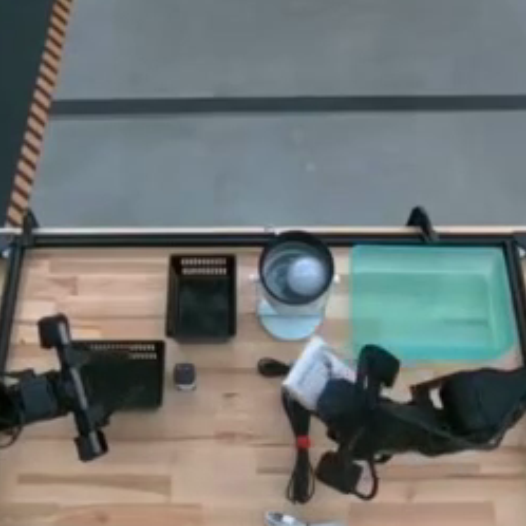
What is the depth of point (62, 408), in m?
0.826
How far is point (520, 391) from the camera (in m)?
0.697
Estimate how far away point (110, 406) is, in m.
0.831
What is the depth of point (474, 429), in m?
0.702
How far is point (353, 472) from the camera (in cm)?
83.1
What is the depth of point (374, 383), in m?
0.858
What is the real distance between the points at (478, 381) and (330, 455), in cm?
20.4
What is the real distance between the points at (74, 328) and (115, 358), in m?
0.084
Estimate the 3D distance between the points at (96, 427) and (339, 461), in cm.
30.0
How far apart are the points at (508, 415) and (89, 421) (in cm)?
47.8
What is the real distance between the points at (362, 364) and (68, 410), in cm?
37.2
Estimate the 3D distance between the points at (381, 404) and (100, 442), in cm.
37.6
